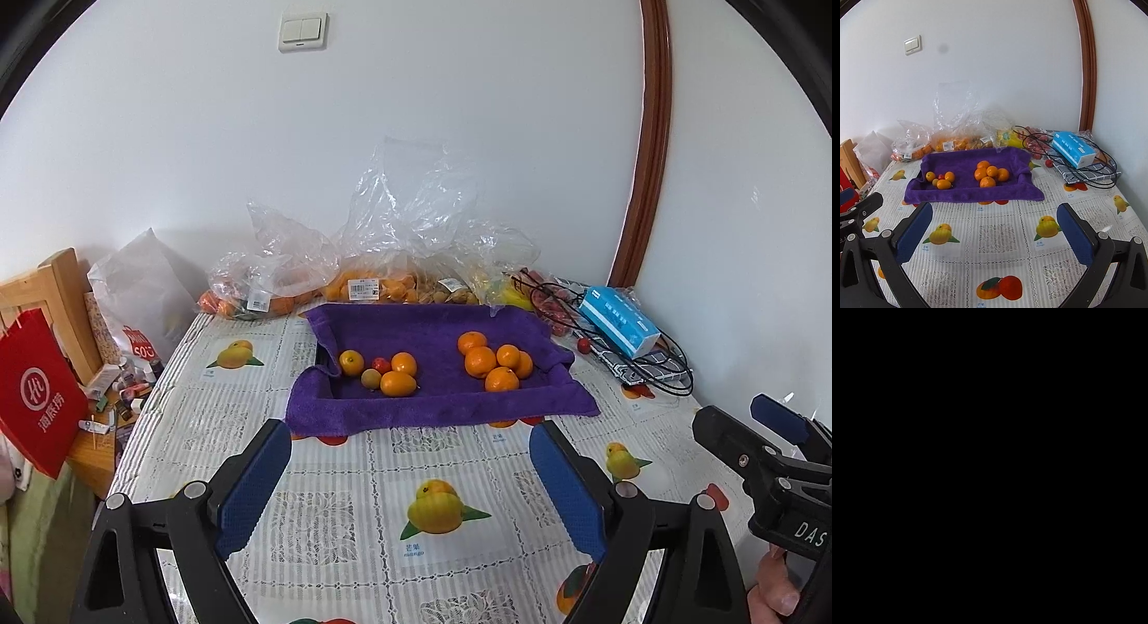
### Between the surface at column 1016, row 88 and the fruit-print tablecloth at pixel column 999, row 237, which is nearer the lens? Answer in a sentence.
Of the fruit-print tablecloth at pixel column 999, row 237 and the surface at column 1016, row 88, the lower depth value goes to the fruit-print tablecloth at pixel column 999, row 237.

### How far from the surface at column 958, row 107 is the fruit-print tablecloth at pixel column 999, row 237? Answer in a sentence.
As the crow flies, the fruit-print tablecloth at pixel column 999, row 237 to the surface at column 958, row 107 is 43.2cm.

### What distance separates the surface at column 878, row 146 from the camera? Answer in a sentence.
The camera sees the surface at column 878, row 146 at a depth of 58.4cm.

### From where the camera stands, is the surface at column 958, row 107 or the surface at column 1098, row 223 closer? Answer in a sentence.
Checking the surface at column 958, row 107 against the surface at column 1098, row 223, the one with less depth is the surface at column 1098, row 223.

